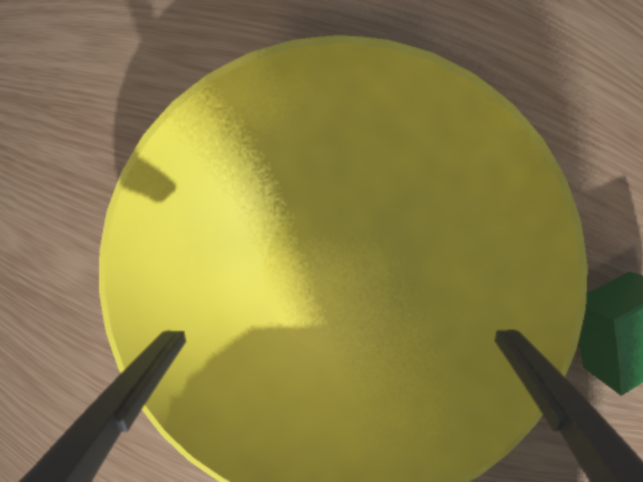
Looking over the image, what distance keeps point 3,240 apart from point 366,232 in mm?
235

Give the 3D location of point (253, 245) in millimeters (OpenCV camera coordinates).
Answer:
(-31, 2, 171)

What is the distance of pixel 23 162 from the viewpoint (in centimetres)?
18.9

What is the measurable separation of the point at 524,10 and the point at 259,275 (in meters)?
0.191

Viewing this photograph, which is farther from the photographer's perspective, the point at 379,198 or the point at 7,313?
the point at 7,313

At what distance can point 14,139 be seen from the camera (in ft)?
0.619

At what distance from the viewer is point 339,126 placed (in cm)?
14.8

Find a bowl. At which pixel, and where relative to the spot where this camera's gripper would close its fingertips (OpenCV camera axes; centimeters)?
(342, 265), offset (0.4, -1.8, 6.1)

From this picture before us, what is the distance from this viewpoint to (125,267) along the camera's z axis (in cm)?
13.4

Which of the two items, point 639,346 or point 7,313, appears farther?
point 7,313

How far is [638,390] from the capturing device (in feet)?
0.530

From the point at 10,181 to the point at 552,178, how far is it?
11.54 inches

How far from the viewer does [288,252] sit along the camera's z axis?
0.171 m

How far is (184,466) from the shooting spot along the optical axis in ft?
0.632

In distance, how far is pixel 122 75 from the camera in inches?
6.98

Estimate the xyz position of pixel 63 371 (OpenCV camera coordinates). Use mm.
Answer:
(-166, 83, 197)

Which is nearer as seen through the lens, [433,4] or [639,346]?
[639,346]

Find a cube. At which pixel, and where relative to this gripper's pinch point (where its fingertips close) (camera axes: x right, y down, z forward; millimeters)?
(630, 331), offset (126, 10, 14)

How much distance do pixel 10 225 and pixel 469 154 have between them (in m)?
0.268
